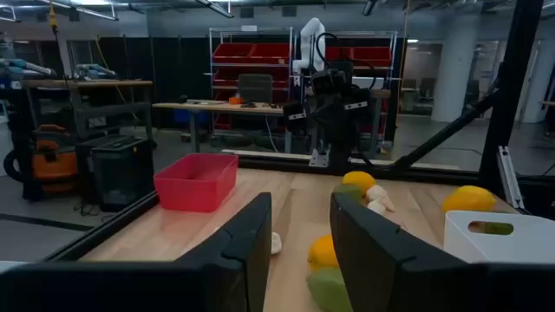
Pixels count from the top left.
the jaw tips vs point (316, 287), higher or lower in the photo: Higher
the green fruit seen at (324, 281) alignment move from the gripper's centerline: Right 39 millimetres, then down 174 millimetres
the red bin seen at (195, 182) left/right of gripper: Left
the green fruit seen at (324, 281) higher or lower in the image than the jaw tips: Lower
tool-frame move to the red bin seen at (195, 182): Left 165 millimetres, then down 161 millimetres, then forward 372 millimetres
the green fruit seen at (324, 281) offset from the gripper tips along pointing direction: 145 millimetres
